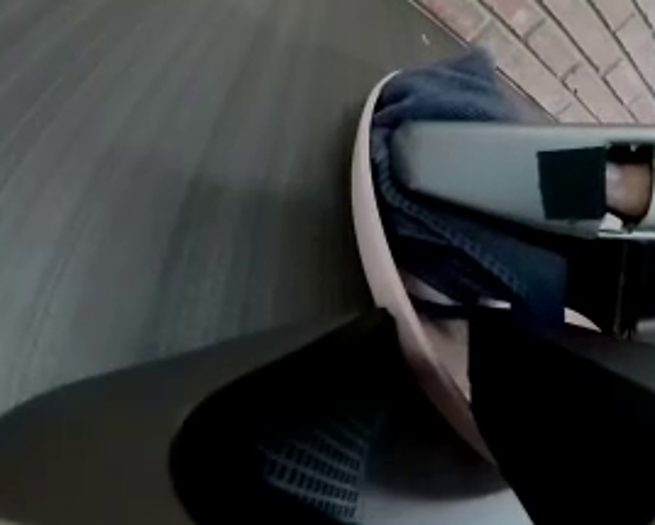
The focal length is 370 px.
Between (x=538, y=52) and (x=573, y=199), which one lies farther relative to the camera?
(x=538, y=52)

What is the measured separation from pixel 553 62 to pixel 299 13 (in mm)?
466

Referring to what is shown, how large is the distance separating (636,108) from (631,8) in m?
0.24

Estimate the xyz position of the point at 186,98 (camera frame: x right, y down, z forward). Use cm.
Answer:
(-5.7, -5.9, 13.4)

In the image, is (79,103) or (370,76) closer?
(79,103)

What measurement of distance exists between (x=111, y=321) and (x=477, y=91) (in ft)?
0.45

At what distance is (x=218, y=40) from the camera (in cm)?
15.5

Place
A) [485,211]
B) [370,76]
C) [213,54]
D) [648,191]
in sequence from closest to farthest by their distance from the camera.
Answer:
1. [648,191]
2. [485,211]
3. [213,54]
4. [370,76]

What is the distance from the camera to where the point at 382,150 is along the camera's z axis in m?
0.13

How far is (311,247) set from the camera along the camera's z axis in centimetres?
14.1

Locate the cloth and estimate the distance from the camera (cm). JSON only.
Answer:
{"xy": [455, 101], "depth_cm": 11.4}

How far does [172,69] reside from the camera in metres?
0.13

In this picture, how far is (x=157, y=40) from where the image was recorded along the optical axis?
0.13m

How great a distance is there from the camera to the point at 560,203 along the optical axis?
8.5 cm

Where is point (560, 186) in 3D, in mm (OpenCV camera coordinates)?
(61, -17, 83)

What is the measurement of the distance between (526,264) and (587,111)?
0.64m

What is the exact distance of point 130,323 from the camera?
99mm

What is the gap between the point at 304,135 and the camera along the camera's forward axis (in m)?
0.16
